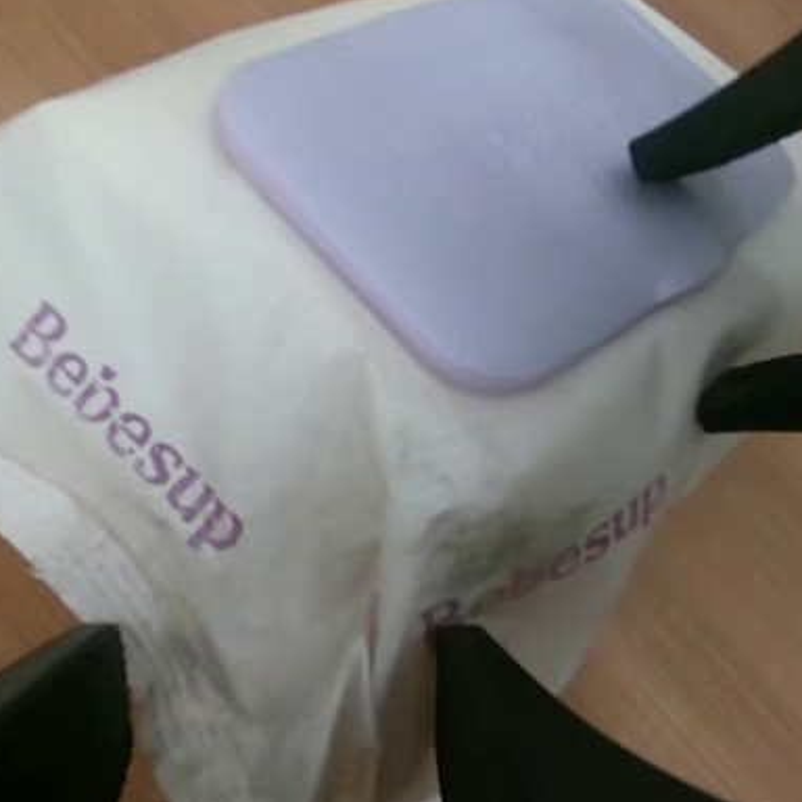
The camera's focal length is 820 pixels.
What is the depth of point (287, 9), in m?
0.264
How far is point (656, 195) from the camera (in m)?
0.138
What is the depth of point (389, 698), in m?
0.124
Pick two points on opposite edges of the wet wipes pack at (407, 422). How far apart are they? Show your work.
Physical size ≈ 13.3 cm
Edge pixels: (88, 90), (602, 625)
Size in pixels = sqrt((602 - 88)^2 + (625 - 90)^2) = 742 px
